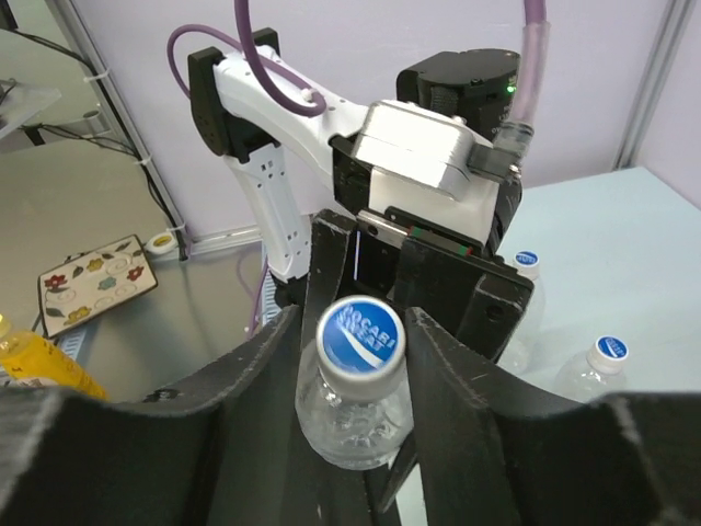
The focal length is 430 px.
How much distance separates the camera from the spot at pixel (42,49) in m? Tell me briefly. Estimated at 0.663 m.
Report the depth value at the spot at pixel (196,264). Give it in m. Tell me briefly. Estimated at 0.900 m.
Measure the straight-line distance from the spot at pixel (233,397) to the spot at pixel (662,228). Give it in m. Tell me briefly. About 0.947 m.
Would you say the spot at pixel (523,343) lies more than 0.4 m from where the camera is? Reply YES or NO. YES
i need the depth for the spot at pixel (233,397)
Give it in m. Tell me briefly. 0.072 m from the camera.
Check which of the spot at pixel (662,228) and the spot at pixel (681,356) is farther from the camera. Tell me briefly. The spot at pixel (662,228), it's more distant.
